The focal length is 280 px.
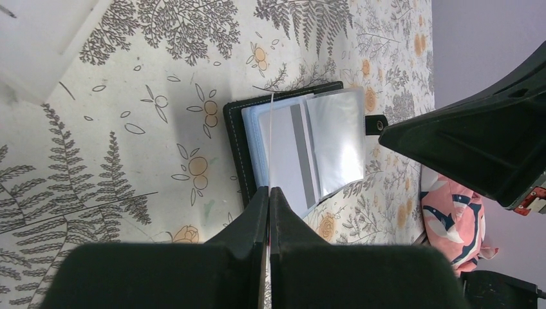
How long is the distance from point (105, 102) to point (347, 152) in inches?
7.82

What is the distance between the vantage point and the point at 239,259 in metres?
0.04

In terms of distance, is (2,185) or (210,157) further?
(210,157)

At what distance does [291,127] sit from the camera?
0.21 meters

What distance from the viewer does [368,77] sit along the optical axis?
1.111 feet

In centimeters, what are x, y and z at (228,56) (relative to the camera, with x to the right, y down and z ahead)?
(-3.0, -6.6, 18.0)

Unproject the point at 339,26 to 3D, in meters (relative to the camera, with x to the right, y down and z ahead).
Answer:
(0.068, -0.136, 0.286)

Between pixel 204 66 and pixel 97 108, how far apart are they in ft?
0.21

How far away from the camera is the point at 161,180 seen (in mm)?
147

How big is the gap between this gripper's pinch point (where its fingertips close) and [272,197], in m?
0.03

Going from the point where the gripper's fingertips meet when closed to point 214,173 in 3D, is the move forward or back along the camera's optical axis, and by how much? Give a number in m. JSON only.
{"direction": "forward", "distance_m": 0.023}

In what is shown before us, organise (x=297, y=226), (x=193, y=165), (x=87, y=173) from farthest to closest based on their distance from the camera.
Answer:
(x=193, y=165) > (x=87, y=173) > (x=297, y=226)

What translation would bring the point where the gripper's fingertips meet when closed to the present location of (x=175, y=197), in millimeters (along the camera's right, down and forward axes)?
(-53, 4, 4)

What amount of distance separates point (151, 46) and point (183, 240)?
0.350ft

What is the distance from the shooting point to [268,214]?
10.5cm

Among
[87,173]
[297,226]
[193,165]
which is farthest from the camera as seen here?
[193,165]

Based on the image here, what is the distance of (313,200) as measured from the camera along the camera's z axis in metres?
0.23

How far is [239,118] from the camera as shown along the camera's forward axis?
0.18m

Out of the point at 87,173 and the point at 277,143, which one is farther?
the point at 277,143

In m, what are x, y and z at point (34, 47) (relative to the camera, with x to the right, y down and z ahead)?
(-0.094, -0.043, 0.107)

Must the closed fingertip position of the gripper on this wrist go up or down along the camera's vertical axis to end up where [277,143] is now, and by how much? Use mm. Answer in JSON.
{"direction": "up", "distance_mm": 28}

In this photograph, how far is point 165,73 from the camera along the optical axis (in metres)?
0.15

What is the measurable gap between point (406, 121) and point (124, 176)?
17.7 cm

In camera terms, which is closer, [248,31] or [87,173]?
[87,173]

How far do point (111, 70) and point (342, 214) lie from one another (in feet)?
0.79

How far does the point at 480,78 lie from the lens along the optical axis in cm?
56.3

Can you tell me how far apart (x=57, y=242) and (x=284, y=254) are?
121mm
